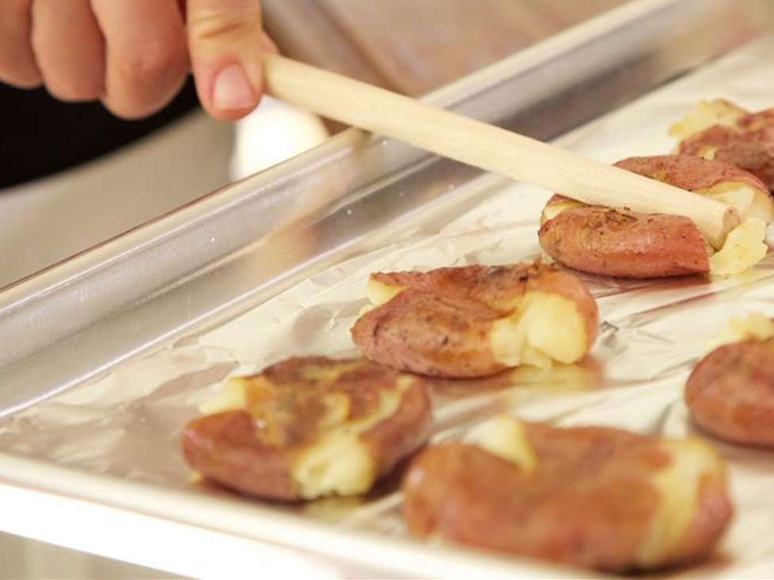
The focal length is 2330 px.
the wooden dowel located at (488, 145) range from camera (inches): 23.9
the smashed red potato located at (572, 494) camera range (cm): 45.9
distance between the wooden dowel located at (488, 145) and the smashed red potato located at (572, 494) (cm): 16.4
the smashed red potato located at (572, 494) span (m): 0.065
